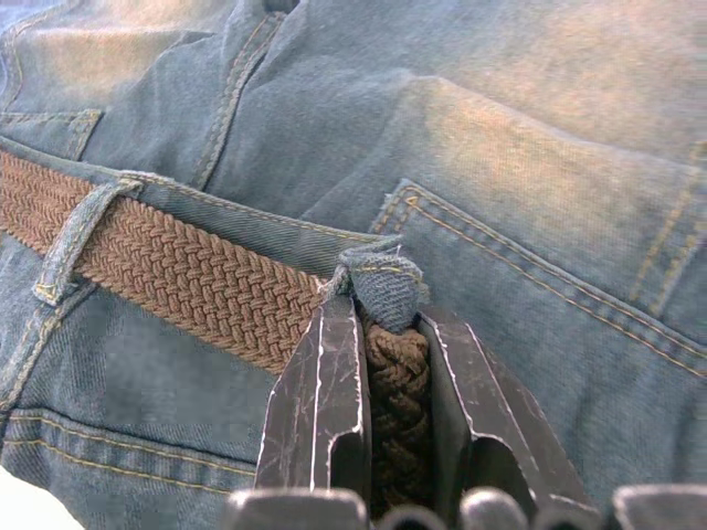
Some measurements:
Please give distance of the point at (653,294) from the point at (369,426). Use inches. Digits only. 4.4
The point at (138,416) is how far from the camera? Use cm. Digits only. 13.2
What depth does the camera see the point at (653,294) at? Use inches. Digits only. 5.0
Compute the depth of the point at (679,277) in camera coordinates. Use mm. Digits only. 128
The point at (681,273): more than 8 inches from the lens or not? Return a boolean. False
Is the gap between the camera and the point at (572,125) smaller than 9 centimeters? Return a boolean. False
